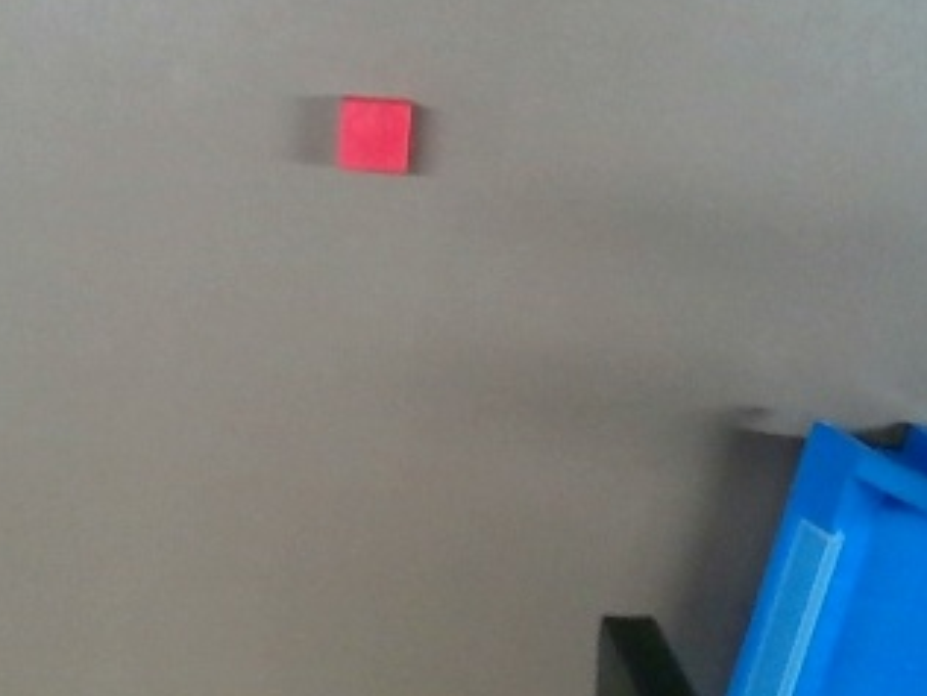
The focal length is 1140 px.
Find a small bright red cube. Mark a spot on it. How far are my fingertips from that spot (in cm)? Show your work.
Where the fingertips would meet: at (266, 689), depth ≈ 16.4 cm
Small bright red cube: at (376, 127), depth ≈ 57.6 cm
Ahead = object depth - fingertip depth = 57.6 - 16.4 = 41.2 cm
Right of the fingertips ≈ 3.0 cm
Down from the fingertips ≈ -12.9 cm
Distance = √(ahead² + right² + down²) = √(41.2² + 3.0² + (-12.9)²) = 43.3 cm
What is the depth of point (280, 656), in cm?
65.4
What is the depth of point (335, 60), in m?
0.591
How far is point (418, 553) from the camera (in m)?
0.641
